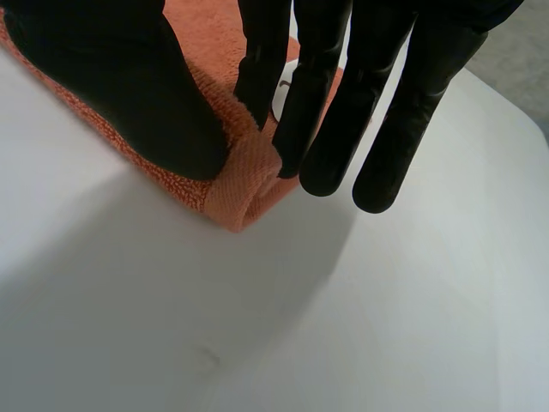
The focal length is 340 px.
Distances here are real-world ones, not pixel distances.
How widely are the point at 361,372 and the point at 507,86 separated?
2.083ft

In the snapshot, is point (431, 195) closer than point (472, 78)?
Yes

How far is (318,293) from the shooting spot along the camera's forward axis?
0.139 metres

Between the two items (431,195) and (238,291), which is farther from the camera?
(431,195)

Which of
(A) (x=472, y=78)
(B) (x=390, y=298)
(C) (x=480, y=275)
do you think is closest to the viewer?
(B) (x=390, y=298)

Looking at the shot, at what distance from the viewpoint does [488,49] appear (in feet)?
1.827

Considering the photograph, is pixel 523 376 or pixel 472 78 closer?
pixel 523 376

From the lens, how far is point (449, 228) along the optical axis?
0.716 feet

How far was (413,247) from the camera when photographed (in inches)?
7.34

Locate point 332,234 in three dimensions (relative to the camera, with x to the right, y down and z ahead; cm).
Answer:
(2.9, 1.5, 16.2)

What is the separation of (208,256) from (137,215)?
0.030 m

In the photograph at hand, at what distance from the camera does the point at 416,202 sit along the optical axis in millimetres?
218

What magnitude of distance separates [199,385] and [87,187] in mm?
78

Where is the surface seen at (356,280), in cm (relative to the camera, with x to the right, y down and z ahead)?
(3.8, 3.5, 15.2)

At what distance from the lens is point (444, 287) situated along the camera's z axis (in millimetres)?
178

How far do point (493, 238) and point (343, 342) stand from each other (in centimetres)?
17.3

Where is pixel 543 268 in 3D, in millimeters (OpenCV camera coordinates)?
(206, 49, 253)

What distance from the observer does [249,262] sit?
0.132m

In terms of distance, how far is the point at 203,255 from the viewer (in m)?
0.126

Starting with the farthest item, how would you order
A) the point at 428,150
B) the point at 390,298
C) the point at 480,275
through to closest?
the point at 428,150 > the point at 480,275 > the point at 390,298

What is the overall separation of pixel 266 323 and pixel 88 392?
5.8 cm

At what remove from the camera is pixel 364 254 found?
164 millimetres

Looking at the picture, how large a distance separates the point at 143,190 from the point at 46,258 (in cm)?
4.1
